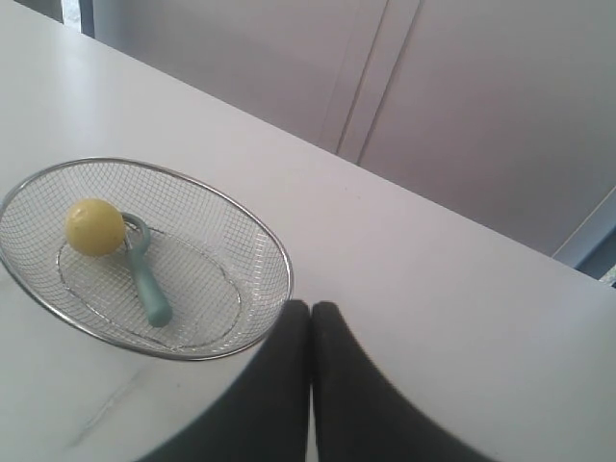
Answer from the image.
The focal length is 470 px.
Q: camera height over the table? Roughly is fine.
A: roughly 0.44 m
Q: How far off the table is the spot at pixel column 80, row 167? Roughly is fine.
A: roughly 0.06 m
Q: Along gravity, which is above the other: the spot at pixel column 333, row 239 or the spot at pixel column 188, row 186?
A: the spot at pixel column 188, row 186
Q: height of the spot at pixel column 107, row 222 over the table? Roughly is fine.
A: roughly 0.06 m
